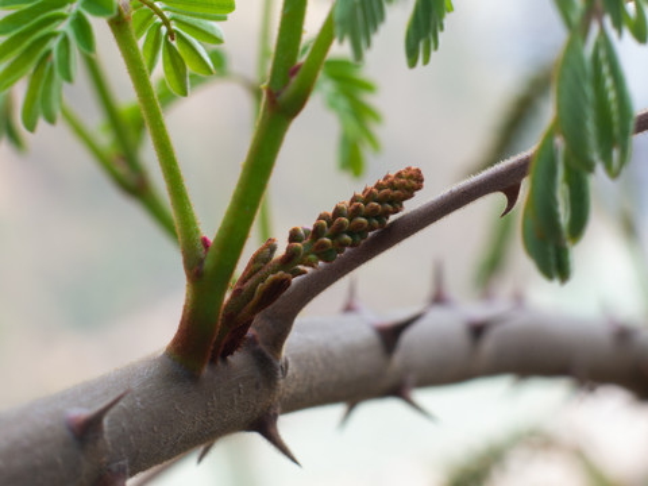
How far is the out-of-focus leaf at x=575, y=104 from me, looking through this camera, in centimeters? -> Somewhere near 8.5 centimeters.
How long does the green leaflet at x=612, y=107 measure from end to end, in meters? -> About 0.011 meters.
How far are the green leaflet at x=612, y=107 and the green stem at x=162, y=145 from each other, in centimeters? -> Close to 3.7 centimeters.
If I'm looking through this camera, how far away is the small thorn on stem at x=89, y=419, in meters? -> Close to 0.090 meters.
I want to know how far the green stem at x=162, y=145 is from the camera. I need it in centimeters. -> The camera is 10.0 centimeters from the green stem at x=162, y=145.
